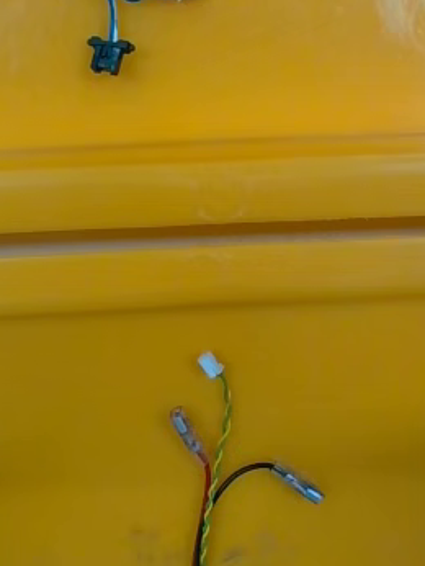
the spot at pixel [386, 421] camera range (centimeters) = 24.0
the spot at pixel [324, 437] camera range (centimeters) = 23.9
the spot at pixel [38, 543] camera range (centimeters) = 23.9
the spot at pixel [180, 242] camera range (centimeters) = 15.9
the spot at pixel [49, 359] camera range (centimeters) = 22.5
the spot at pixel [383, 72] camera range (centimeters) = 21.5
